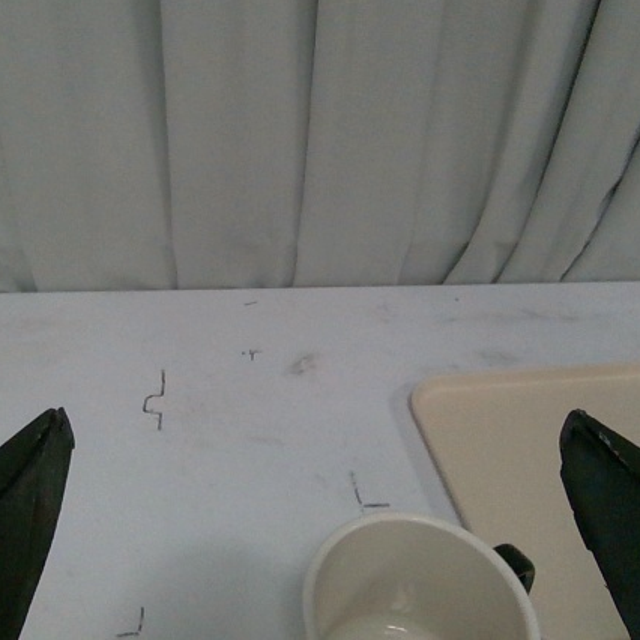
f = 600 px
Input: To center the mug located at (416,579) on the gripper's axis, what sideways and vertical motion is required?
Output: Right by 7.6 centimeters / down by 20.7 centimeters
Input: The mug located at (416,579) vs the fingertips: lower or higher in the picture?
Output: Lower
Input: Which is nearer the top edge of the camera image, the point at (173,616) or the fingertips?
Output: The fingertips
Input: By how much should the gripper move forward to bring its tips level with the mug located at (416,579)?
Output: 10.9 centimeters
